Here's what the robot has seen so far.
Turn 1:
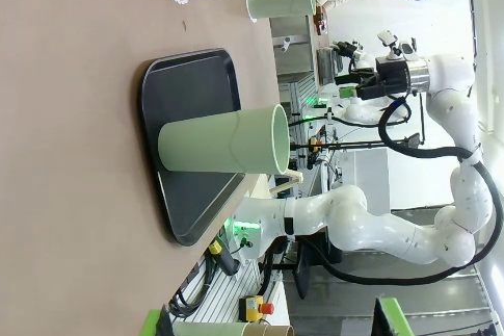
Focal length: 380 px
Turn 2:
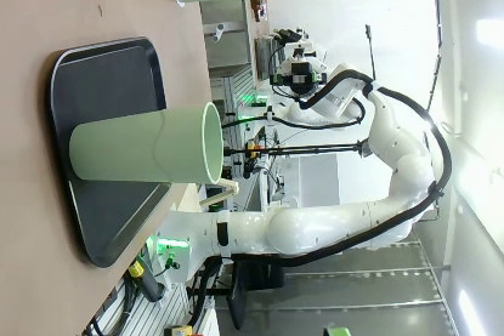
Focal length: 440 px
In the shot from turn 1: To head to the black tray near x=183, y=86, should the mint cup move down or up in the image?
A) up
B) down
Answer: A
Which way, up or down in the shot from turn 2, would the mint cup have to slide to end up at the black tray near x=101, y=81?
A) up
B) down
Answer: A
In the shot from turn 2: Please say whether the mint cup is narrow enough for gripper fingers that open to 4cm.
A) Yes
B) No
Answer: B
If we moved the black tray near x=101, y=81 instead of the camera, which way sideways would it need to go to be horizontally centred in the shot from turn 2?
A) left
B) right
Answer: B
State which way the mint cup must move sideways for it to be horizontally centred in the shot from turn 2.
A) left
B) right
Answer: B
